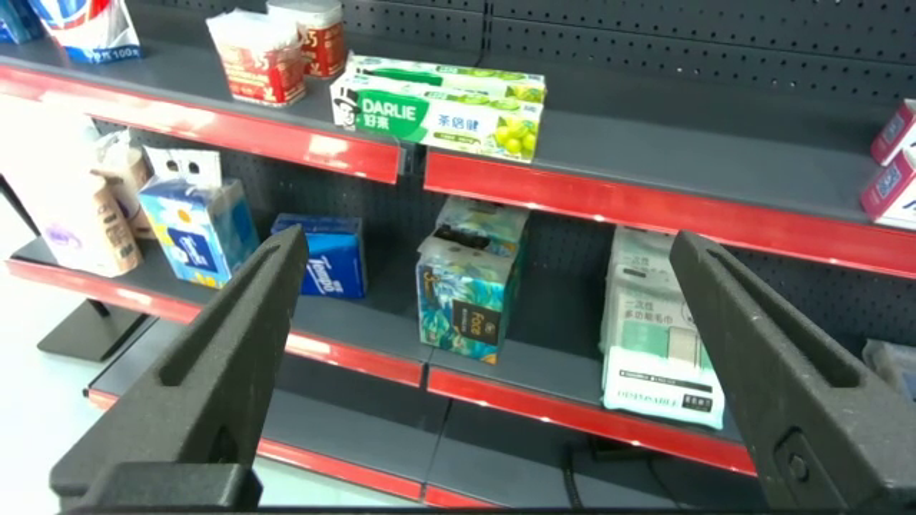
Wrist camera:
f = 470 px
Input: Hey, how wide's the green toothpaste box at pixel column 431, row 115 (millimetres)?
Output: I'd estimate 57 mm.
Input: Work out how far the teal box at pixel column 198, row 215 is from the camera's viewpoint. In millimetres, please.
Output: Maybe 756 mm.
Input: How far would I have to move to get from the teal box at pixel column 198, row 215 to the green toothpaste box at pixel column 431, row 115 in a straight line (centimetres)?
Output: Looks like 48.4 cm.
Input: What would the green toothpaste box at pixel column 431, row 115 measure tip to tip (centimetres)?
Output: That's around 21.7 cm.
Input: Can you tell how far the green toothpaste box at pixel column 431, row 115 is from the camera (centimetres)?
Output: Its depth is about 48.2 cm.
